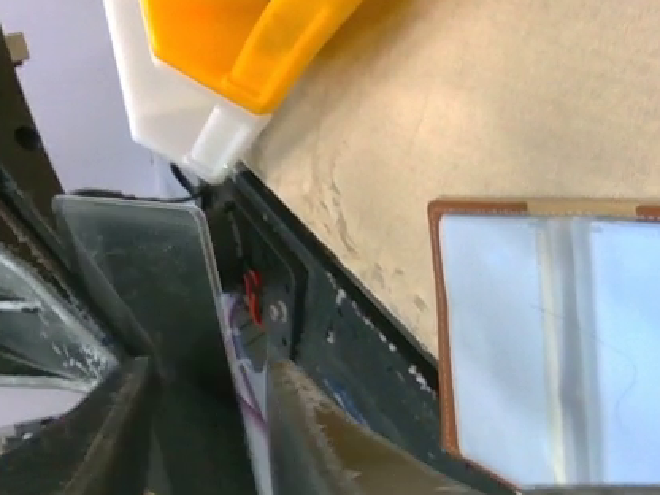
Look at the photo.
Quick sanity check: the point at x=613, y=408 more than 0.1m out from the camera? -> Yes.
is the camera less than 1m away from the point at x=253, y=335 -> Yes.
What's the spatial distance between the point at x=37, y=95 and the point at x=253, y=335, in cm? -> 35.6cm.
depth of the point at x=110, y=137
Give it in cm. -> 71.0cm.
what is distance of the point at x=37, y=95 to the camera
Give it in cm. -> 65.6cm.
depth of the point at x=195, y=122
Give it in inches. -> 18.4in.
